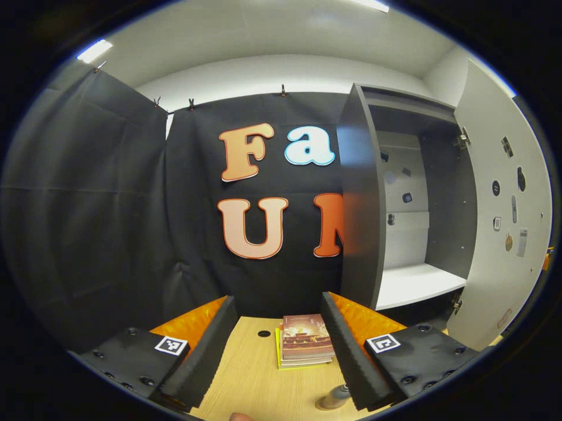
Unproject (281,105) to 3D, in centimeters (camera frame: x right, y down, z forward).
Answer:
(0.6, -64.8, 87.0)

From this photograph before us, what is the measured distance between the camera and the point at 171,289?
72.5 centimetres

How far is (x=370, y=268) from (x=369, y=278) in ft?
0.106

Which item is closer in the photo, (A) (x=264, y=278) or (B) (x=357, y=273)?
(B) (x=357, y=273)

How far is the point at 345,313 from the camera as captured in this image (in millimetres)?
107

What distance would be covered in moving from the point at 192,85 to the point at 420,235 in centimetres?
166.6

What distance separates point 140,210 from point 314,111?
3.365 ft

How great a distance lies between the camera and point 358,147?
1.480 feet

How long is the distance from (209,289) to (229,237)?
0.361m

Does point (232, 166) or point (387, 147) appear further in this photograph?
point (232, 166)

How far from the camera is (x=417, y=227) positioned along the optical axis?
0.595 metres

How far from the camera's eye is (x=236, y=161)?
2.864ft

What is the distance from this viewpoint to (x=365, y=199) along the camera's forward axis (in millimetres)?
444

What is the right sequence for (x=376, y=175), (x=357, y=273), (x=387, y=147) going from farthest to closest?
(x=387, y=147), (x=357, y=273), (x=376, y=175)

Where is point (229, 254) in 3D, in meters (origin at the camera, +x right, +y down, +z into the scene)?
(-0.257, 0.250, 0.881)

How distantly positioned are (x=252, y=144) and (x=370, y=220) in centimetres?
71.0

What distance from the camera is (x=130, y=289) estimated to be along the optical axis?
0.499 m

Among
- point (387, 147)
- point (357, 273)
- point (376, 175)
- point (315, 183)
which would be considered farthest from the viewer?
point (315, 183)

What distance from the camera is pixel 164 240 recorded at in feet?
2.547

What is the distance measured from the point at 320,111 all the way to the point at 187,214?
0.936 m

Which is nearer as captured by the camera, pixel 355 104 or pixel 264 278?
pixel 355 104

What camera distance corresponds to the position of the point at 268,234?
847 millimetres

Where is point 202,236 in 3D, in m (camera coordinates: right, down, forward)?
(-0.401, 0.152, 0.893)
